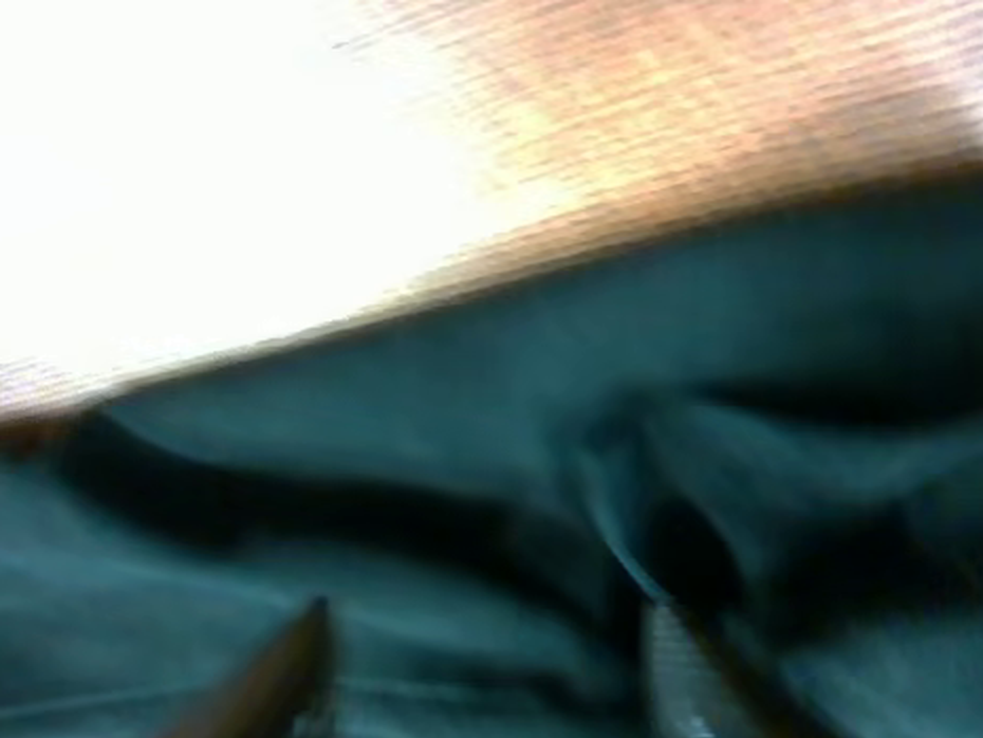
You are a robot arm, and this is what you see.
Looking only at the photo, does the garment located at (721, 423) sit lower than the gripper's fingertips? no
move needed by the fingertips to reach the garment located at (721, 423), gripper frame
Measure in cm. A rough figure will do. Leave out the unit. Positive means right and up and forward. 4, 1, 4
